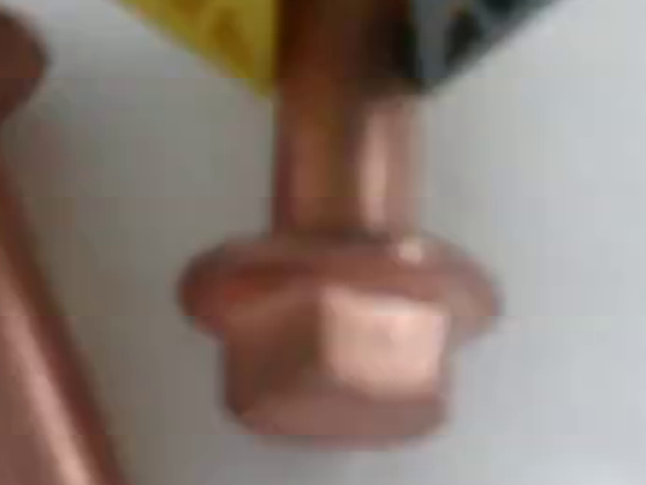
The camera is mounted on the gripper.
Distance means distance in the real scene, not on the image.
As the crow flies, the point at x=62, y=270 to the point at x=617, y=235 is 10.0 centimeters.
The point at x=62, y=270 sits 15.8 centimeters from the camera.
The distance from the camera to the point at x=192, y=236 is 15.4 centimeters.
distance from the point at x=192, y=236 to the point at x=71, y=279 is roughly 2.4 centimeters
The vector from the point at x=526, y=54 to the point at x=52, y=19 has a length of 8.4 centimeters.
